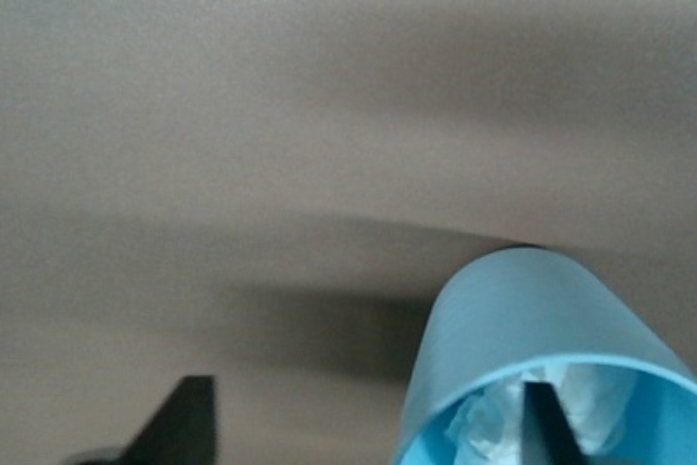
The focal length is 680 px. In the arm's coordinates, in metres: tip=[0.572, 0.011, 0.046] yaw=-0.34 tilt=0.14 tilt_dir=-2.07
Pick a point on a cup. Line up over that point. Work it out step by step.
Cup: at (546, 344)
Going straight down, the gripper lands at: (380, 335)
Gap right in the picture: about 0.038 m
Gap up in the picture: about 0.036 m
Picture right, in the arm's axes = (cos(yaw), sin(yaw)) = (cos(-0.34), sin(-0.34)) = (0.943, -0.333)
Picture up, in the arm's axes = (-sin(yaw), cos(yaw)) = (0.333, 0.943)
Move = gap right * picture right + gap up * picture up = 0.038 * (0.943, -0.333) + 0.036 * (0.333, 0.943) = (0.048, 0.021) m
Goal = tip + move = (0.572, 0.011) + (0.048, 0.021) = (0.620, 0.032) m
Length of the move = sqrt(0.048^2 + 0.021^2) = 0.052 m
Lined up before moving (within 0.02 m)? 0.052 >= 0.02, so no
